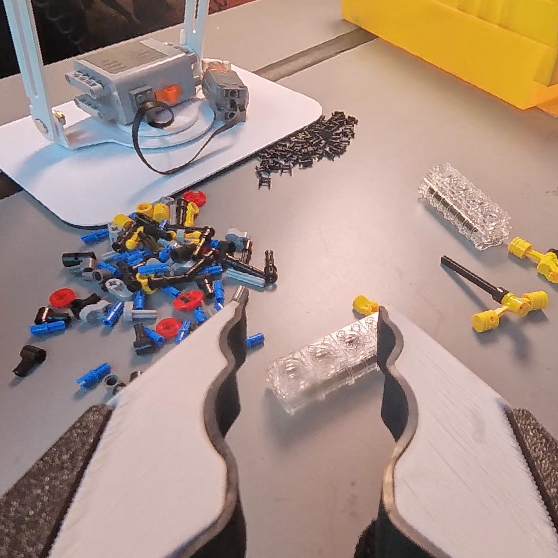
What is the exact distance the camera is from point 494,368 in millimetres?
214

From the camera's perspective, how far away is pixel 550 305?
0.792 feet

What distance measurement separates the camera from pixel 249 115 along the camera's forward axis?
40.5cm

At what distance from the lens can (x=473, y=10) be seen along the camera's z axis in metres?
0.405

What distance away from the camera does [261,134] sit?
383 millimetres

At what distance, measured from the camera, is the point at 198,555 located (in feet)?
0.203

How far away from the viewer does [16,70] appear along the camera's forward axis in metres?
1.927

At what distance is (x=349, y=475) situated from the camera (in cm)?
17.8

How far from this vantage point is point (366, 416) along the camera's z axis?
0.652ft
